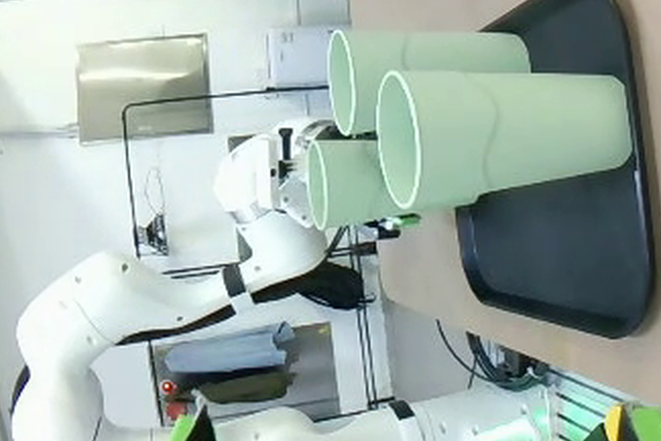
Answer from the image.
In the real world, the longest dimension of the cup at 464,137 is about 171 mm.
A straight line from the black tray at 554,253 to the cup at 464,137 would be 217 mm long.
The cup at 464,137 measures 71 mm across.
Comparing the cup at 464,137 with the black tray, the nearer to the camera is the cup.
